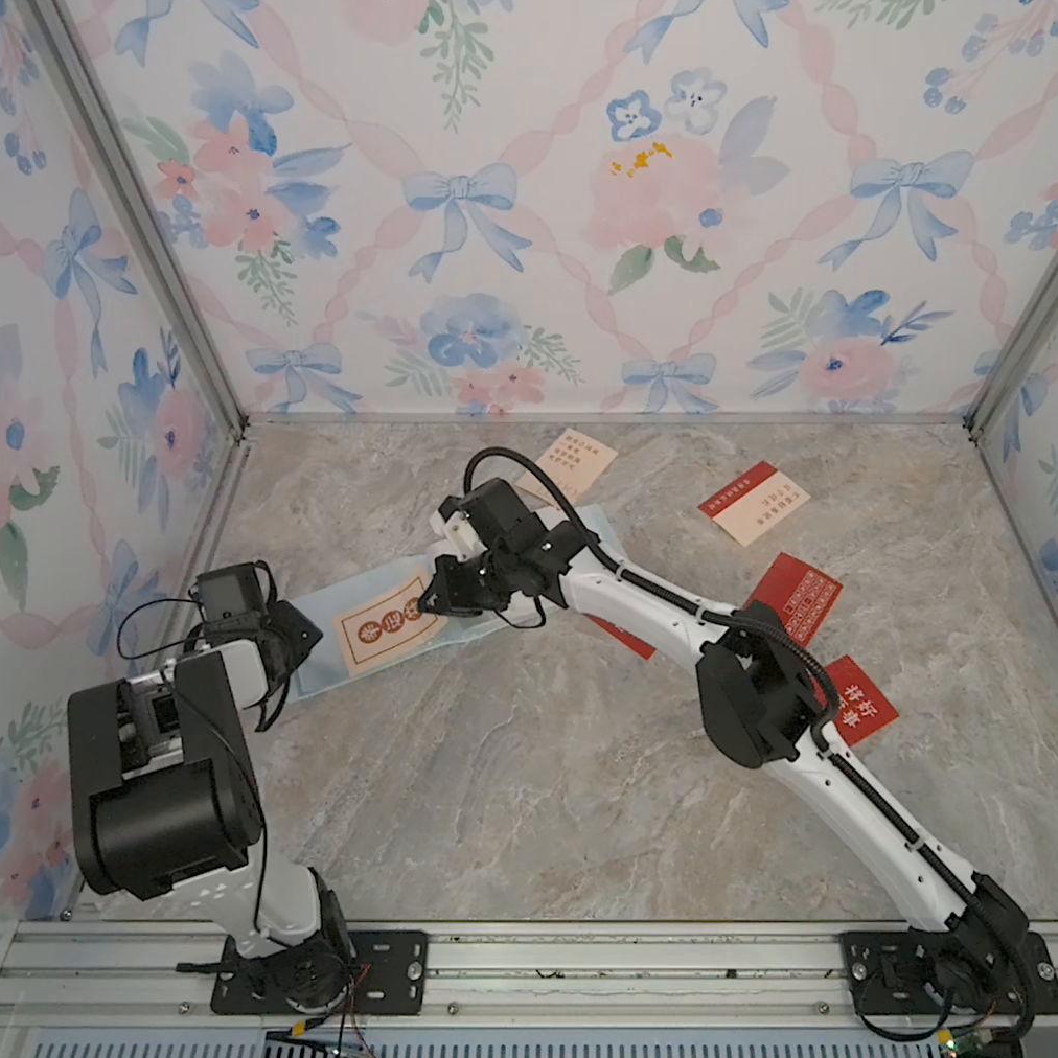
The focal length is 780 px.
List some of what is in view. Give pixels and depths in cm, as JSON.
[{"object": "aluminium base rail", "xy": [24, 976], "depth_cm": 76.5}]
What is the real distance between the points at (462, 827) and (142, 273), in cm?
80.2
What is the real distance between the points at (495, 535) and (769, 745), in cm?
34.6
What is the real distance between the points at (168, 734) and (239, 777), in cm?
8.1
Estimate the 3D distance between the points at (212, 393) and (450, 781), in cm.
69.3
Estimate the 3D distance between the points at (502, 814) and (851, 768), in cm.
38.1
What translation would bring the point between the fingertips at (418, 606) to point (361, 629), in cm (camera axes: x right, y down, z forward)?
-7.4, 3.0, 0.5
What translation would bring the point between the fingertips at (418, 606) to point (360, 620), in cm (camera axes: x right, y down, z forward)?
-7.7, 1.9, 1.3
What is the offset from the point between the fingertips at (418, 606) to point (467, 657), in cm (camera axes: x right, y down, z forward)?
6.3, 6.1, -1.1
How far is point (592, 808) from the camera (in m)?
0.860
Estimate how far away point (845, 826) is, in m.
0.677
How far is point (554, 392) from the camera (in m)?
1.234
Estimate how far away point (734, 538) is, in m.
1.088
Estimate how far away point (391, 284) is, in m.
1.084
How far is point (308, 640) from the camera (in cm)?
89.0
